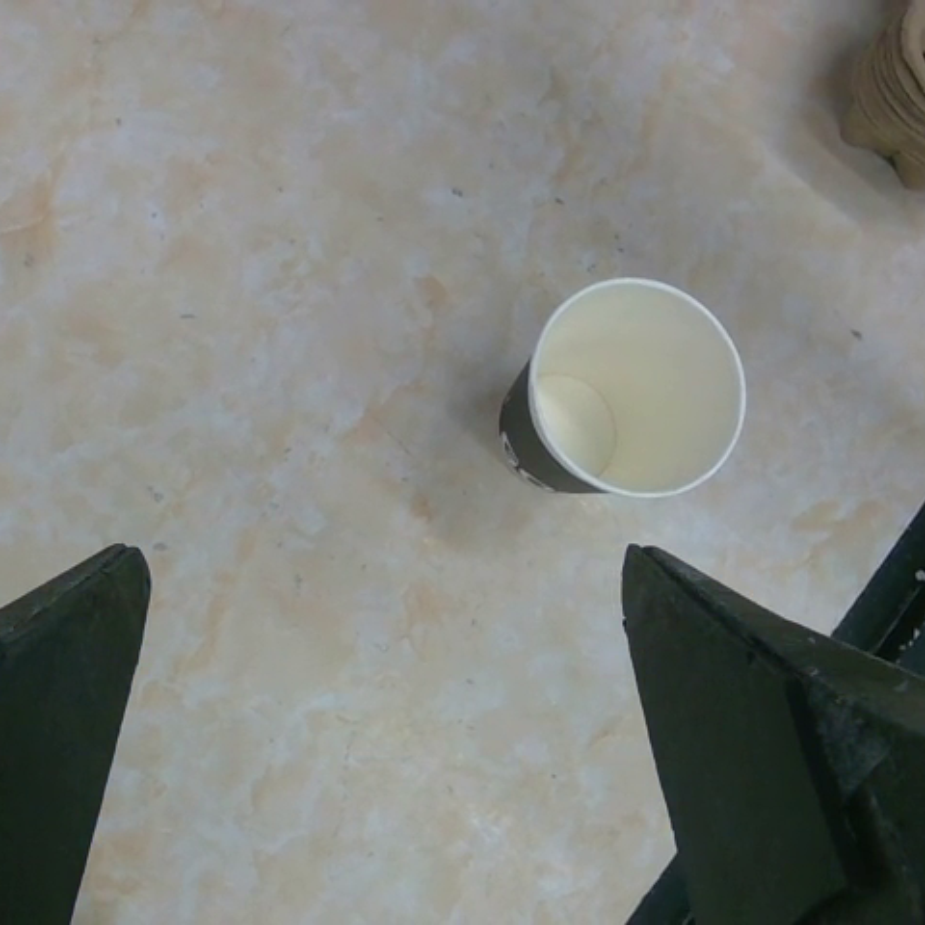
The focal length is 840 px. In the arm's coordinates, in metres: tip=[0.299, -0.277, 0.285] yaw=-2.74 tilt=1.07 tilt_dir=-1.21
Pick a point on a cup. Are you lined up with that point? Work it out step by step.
Cup: at (625, 403)
Spot straight below the gripper: (337, 608)
Offset right in the picture ≈ 0.142 m
Offset up in the picture ≈ 0.102 m
Picture right, in the arm's axes = (cos(yaw), sin(yaw)) = (cos(-2.74), sin(-2.74)) = (-0.920, -0.391)
Picture up, in the arm's axes = (-sin(yaw), cos(yaw)) = (0.391, -0.920)
Move = offset right * picture right + offset up * picture up = 0.142 * (-0.920, -0.391) + 0.102 * (0.391, -0.920) = (-0.091, -0.149) m
Target = tip + move = (0.299, -0.277) + (-0.091, -0.149) = (0.208, -0.426) m
Distance to move = sqrt((-0.091)^2 + (-0.149)^2) = 0.175 m
Lined up (within 0.02 m)? 0.175 >= 0.02, so no
